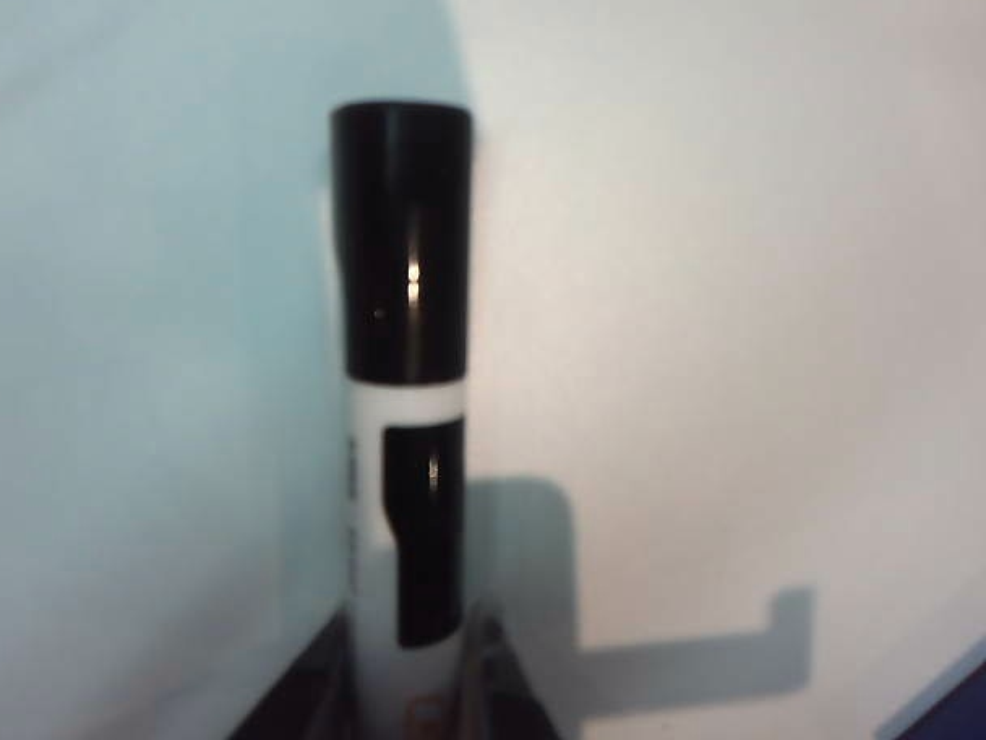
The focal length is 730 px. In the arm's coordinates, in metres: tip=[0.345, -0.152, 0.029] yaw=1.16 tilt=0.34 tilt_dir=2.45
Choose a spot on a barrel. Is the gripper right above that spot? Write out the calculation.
Barrel: pixel (404, 448)
Spot straight below the gripper: (408, 647)
Error right in the picture: about -0.001 m
Error up in the picture: about 0.029 m
Picture right, in the arm's axes = (cos(yaw), sin(yaw)) = (cos(1.16), sin(1.16)) = (0.399, 0.917)
Picture up, in the arm's axes = (-sin(yaw), cos(yaw)) = (-0.917, 0.399)
Move = error right * picture right + error up * picture up = -0.001 * (0.399, 0.917) + 0.029 * (-0.917, 0.399) = (-0.027, 0.011) m
New position = tip + move = (0.345, -0.152) + (-0.027, 0.011) = (0.318, -0.141) m
Length of the move = sqrt((-0.027)^2 + 0.011^2) = 0.029 m
Lined up (within 0.02 m)? 0.029 >= 0.02, so no
